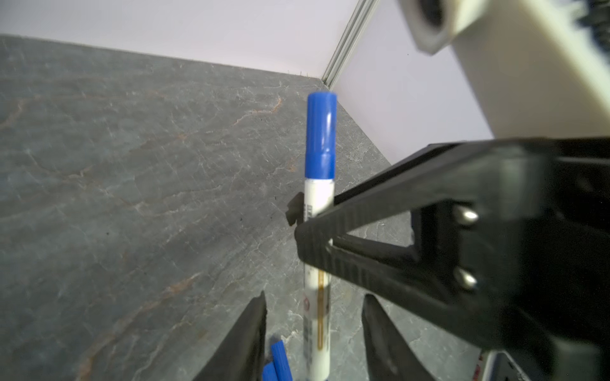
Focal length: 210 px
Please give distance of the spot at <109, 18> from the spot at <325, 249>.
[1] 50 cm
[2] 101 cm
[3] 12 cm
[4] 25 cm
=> 1
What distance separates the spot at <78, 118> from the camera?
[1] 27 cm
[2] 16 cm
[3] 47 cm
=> 1
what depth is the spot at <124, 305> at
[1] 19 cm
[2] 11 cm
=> 1
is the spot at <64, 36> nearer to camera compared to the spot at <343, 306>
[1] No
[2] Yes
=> 1
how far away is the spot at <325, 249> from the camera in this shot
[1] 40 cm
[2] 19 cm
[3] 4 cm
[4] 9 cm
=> 4
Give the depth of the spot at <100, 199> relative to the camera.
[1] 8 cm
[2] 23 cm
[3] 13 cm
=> 2
